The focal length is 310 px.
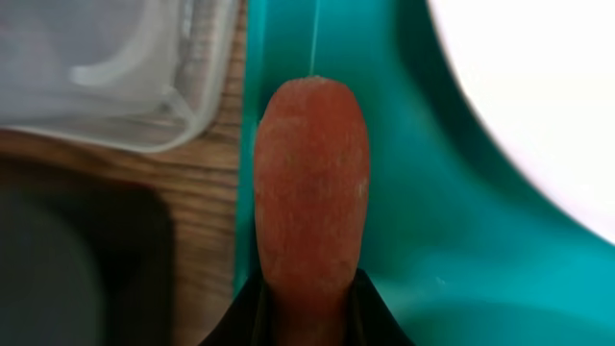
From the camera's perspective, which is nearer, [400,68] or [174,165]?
[400,68]

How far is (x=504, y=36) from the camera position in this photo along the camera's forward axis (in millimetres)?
82

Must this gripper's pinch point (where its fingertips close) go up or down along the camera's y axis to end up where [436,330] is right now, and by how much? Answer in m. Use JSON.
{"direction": "down", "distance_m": 0.019}

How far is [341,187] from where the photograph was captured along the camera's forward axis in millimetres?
70

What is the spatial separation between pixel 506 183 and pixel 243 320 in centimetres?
8.3

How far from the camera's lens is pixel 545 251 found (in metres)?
0.09

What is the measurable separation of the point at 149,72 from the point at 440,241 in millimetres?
111

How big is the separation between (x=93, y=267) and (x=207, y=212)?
44 mm

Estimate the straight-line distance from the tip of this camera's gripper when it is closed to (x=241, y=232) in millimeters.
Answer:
33

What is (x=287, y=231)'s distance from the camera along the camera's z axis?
0.07 meters

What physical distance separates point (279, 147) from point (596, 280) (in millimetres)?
103

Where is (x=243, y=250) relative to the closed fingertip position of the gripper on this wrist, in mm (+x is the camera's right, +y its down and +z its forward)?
(-23, -6, 20)

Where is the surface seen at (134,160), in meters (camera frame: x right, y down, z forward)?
(-0.066, -0.005, 0.118)

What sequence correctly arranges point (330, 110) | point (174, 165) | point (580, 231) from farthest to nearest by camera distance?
point (174, 165) > point (580, 231) > point (330, 110)

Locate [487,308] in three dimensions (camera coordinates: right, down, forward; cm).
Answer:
(5.8, 4.3, 10.0)

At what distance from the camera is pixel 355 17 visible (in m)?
0.09

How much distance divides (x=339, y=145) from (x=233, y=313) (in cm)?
4.2

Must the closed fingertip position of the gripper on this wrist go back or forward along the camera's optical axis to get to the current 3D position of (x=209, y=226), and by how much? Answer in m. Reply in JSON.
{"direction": "forward", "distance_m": 0.022}

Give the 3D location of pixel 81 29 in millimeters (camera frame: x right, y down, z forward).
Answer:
(-76, -48, 103)

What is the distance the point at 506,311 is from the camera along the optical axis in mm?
99

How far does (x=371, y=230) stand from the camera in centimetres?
10.3

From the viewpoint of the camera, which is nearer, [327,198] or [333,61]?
[327,198]

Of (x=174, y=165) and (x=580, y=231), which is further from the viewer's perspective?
(x=174, y=165)

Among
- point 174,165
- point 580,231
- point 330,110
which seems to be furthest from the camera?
point 174,165

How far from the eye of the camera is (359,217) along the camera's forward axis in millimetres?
76

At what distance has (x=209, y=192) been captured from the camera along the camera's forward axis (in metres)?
0.12

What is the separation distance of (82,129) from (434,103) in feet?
0.39
